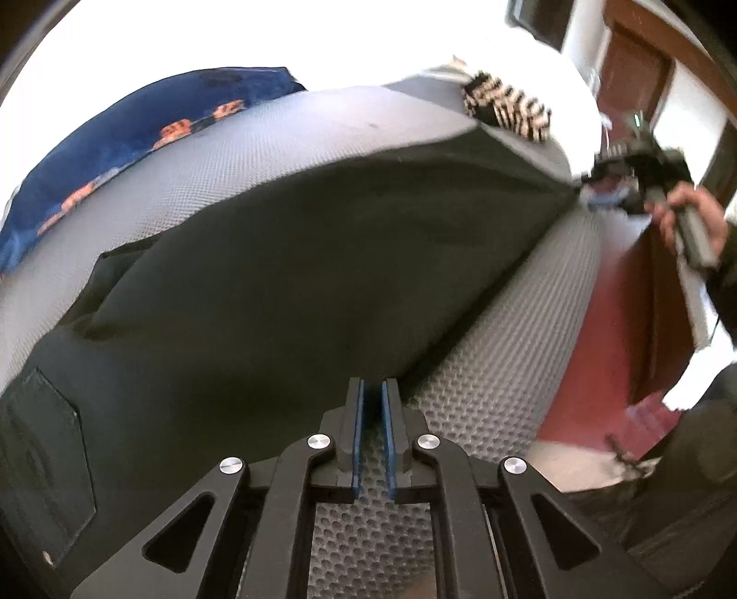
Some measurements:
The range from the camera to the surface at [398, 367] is 15.2 cm.
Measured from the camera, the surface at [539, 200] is 27.5 cm away.
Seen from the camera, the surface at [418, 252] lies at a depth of 20.1 cm.
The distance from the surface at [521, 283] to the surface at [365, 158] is 19.7 cm.
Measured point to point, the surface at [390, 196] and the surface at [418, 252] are 7.1 cm apart.
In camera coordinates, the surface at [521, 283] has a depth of 20.2 cm.
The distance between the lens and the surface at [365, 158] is 26.7 cm.
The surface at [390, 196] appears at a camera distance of 23.7 cm.
